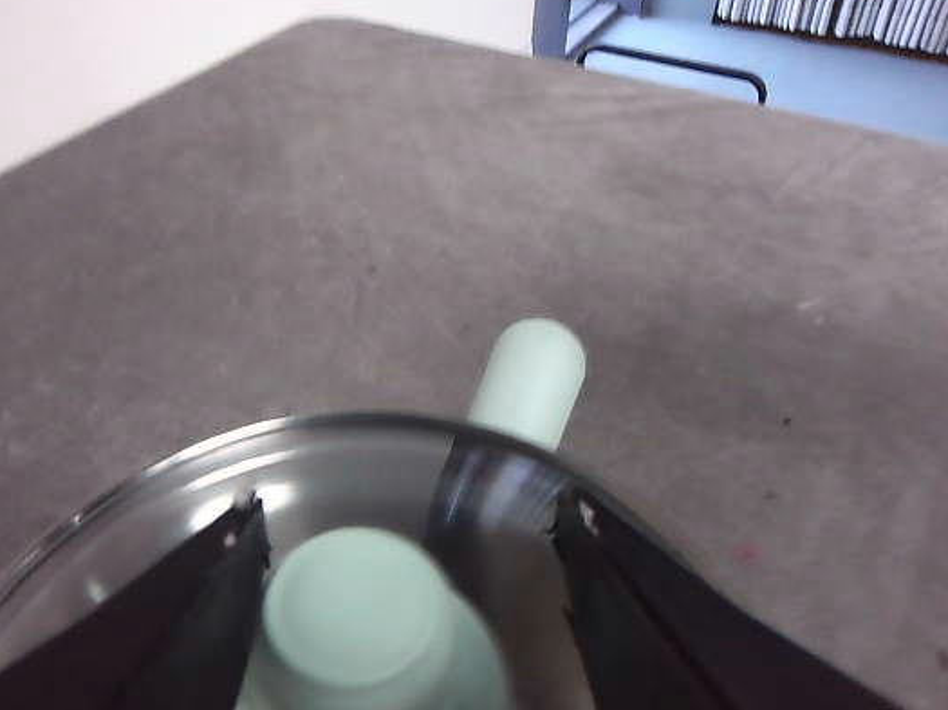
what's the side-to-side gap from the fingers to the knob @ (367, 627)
8 millimeters left, roughly.
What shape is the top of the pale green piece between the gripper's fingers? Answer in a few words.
Round, like a disc
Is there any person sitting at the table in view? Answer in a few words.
No, nobody is visible.
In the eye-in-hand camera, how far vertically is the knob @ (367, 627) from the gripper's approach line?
You need 11 millimeters down.
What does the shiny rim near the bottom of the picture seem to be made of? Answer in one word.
Metal
